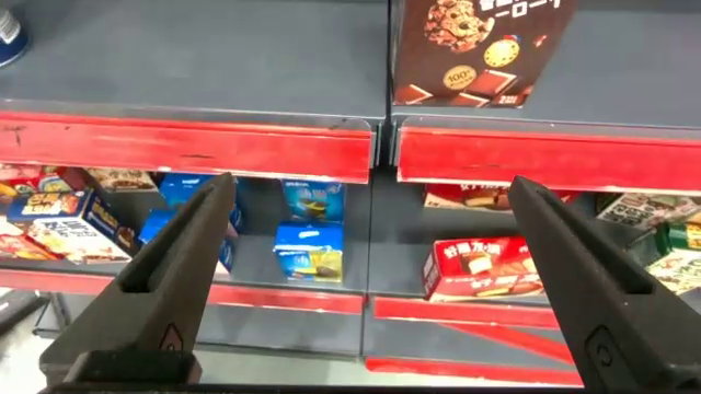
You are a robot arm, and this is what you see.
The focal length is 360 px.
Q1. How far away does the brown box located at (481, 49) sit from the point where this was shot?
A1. About 0.202m.

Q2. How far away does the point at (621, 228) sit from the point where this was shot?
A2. About 0.551m.

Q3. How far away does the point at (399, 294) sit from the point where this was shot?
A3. About 0.574m.

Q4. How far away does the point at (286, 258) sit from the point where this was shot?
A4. About 0.515m.

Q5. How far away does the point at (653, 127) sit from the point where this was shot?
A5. About 0.230m.

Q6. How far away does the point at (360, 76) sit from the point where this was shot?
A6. About 0.264m.

